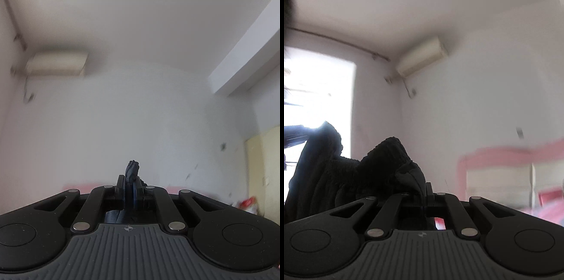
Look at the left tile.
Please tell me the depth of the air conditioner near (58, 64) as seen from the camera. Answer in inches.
53.9 inches
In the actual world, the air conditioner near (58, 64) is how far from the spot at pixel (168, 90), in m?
1.219 metres
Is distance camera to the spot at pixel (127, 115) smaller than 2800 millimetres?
yes
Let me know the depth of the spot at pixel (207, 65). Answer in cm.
168.4 centimetres
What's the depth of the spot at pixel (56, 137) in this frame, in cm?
133.8 centimetres
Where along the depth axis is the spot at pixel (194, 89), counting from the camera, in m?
1.781 metres
